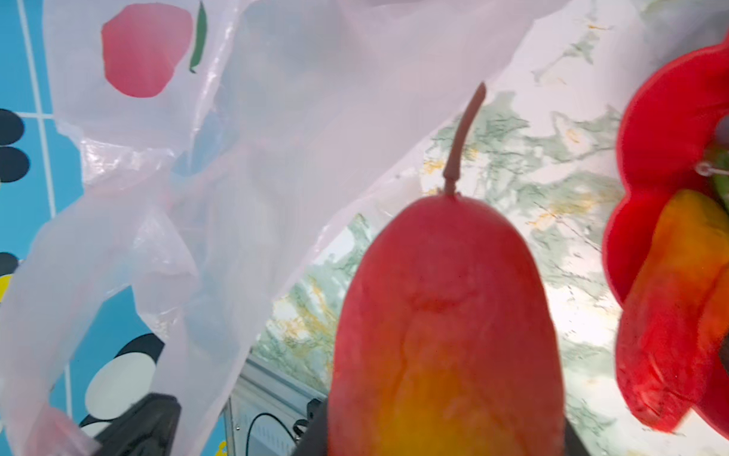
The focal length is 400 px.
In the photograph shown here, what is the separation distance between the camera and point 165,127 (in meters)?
0.22

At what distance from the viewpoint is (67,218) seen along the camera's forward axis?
20.7 cm

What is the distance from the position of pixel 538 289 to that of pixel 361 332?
0.107ft

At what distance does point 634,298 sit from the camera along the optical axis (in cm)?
21.0

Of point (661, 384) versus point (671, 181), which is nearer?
point (661, 384)

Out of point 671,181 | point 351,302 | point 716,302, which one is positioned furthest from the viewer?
point 671,181

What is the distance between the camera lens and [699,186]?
21.7 centimetres

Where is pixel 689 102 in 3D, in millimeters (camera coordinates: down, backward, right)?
(-67, -199, 189)

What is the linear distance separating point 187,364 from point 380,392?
185 millimetres

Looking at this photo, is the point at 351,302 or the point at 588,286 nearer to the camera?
the point at 351,302

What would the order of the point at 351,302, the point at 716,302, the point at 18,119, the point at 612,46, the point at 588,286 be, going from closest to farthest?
the point at 351,302, the point at 716,302, the point at 612,46, the point at 588,286, the point at 18,119

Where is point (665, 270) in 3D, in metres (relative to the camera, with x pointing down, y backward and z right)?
(0.022, -0.195, 0.161)

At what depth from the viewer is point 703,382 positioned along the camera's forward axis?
7.23 inches

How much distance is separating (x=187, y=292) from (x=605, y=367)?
0.29 meters

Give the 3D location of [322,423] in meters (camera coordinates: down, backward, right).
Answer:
(0.032, -0.079, -0.006)

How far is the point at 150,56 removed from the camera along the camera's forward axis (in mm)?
231

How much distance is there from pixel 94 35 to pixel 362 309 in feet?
0.82

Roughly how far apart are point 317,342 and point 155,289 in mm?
324

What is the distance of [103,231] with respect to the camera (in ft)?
0.68

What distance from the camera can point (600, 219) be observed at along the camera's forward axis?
27.3 centimetres

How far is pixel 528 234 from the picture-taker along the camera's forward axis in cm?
31.4

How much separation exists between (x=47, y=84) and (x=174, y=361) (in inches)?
16.56

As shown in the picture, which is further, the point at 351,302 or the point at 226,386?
the point at 226,386
